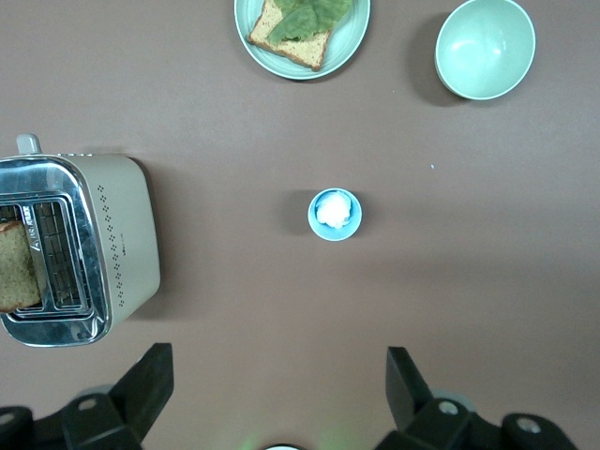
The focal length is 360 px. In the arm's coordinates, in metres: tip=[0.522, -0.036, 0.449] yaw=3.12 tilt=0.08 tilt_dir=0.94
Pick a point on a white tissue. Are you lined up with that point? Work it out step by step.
White tissue: at (334, 206)
Where the gripper would land: (309, 224)
Offset right in the picture ≈ 0.040 m
Offset up in the picture ≈ 0.034 m
Picture right, in the arm's axes = (cos(yaw), sin(yaw)) = (cos(3.12), sin(3.12)) = (-1.000, 0.022)
Picture up, in the arm's axes = (-sin(yaw), cos(yaw)) = (-0.022, -1.000)
Move = offset right × picture right + offset up × picture up = 0.040 × (-1.000, 0.022) + 0.034 × (-0.022, -1.000) = (-0.041, -0.033) m
Target = tip + move = (0.522, -0.036) + (-0.041, -0.033) = (0.481, -0.069) m
Length of the move = √((-0.041)² + (-0.033)²) = 0.053 m
Lined up (within 0.02 m)? 0.053 ≥ 0.02, so no
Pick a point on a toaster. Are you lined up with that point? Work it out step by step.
Toaster: at (82, 205)
Where the gripper would land: (309, 224)
Offset right in the picture ≈ -0.272 m
Offset up in the picture ≈ 0.053 m
Picture right, in the arm's axes = (cos(yaw), sin(yaw)) = (cos(3.12), sin(3.12)) = (-1.000, 0.022)
Picture up, in the arm's axes = (-sin(yaw), cos(yaw)) = (-0.022, -1.000)
Move = offset right × picture right + offset up × picture up = -0.272 × (-1.000, 0.022) + 0.053 × (-0.022, -1.000) = (0.271, -0.059) m
Target = tip + move = (0.522, -0.036) + (0.271, -0.059) = (0.793, -0.095) m
Length of the move = √(0.271² + (-0.059)²) = 0.277 m
Lined up (within 0.02 m)? 0.277 ≥ 0.02, so no
